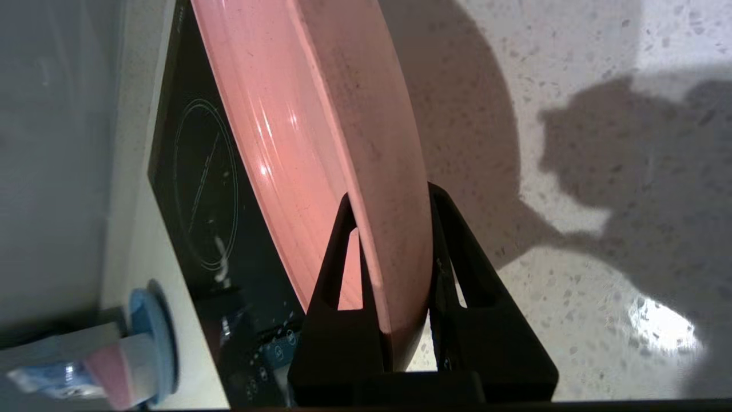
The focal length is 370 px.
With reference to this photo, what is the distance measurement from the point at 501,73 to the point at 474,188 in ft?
0.19

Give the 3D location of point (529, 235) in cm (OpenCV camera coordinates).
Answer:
(8.1, 1.4, 18.1)

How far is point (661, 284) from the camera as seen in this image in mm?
143

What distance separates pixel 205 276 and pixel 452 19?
0.44 metres

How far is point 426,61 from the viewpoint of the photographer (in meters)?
0.21

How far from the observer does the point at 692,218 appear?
132 mm

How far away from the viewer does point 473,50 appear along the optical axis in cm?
18.8

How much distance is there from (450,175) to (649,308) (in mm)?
109

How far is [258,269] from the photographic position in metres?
0.37

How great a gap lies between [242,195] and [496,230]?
26.4cm

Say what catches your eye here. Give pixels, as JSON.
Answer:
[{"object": "pink plate", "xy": [320, 142]}, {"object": "black cooktop", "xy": [195, 171]}, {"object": "speckled worktop", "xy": [572, 257]}]

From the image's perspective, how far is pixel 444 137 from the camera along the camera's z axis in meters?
0.21

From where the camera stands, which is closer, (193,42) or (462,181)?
(462,181)

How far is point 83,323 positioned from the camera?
0.98 metres

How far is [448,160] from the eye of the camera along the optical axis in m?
0.21

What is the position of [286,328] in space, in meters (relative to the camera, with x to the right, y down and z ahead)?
(-0.071, 0.110, 0.337)

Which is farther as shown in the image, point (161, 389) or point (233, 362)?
point (161, 389)

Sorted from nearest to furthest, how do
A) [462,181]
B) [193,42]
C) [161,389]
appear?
1. [462,181]
2. [193,42]
3. [161,389]
